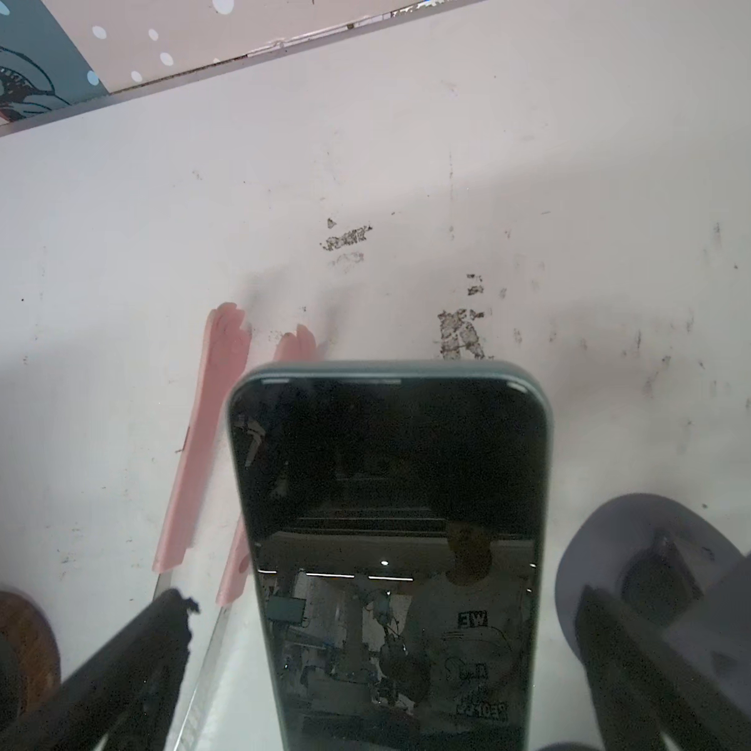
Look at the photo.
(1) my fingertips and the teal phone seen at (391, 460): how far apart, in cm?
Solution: 3.2 cm
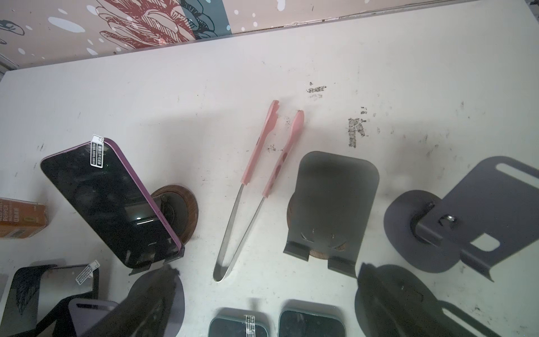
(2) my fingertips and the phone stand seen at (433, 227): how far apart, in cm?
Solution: 17.0 cm
